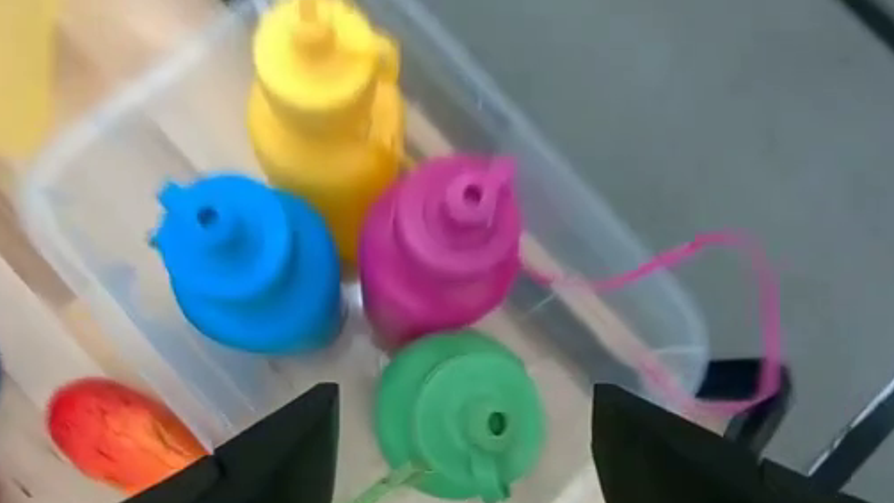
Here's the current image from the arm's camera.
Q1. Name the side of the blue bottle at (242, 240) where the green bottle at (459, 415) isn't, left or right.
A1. left

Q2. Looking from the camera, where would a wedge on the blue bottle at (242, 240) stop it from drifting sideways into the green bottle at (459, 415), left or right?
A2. right

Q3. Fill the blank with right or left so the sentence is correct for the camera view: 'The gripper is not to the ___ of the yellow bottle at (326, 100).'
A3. left

